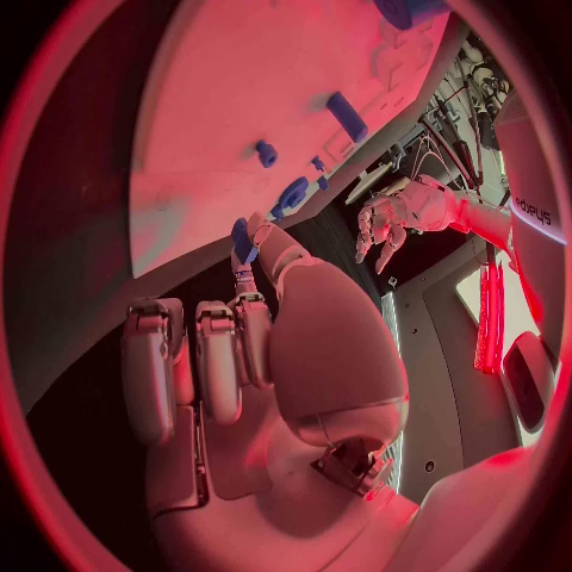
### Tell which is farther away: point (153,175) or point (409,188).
point (409,188)

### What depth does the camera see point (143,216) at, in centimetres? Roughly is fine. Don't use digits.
nine centimetres

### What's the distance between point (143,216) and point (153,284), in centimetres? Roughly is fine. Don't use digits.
thirteen centimetres

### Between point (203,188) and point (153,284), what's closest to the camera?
point (203,188)

